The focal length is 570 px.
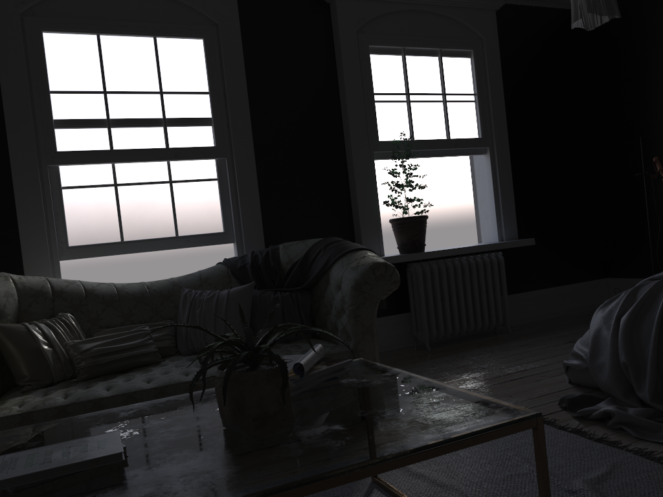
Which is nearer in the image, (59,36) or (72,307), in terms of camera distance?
(72,307)

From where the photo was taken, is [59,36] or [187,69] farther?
[187,69]

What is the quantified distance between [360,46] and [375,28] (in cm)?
26

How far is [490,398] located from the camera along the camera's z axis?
176 centimetres

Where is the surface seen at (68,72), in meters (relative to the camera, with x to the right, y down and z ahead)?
(-2.00, -1.43, 4.38)

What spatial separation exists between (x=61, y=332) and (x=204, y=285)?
3.39 ft

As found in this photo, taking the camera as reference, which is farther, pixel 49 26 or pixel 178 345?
pixel 49 26

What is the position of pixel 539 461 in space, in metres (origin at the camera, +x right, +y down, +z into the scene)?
(0.57, 0.55, 1.58)

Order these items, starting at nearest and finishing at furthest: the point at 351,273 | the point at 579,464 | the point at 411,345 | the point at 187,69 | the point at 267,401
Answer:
the point at 267,401, the point at 579,464, the point at 351,273, the point at 187,69, the point at 411,345

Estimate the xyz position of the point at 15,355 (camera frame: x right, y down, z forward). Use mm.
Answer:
(-1804, 547, 3282)

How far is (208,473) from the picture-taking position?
140cm

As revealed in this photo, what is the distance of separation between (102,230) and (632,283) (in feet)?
18.2

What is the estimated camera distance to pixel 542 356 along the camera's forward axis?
4.62 meters

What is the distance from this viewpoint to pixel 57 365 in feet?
11.0

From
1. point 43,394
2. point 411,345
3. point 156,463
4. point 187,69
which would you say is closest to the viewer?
point 156,463

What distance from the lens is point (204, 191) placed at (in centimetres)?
484

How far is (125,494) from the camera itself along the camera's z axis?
132 cm

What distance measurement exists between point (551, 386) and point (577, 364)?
29 cm

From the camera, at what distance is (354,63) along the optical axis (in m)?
5.31

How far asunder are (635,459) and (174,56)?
4.25 metres

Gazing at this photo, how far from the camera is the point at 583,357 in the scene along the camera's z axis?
343 centimetres

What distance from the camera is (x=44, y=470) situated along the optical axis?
1.39 m

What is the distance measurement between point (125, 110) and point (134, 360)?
2114 millimetres
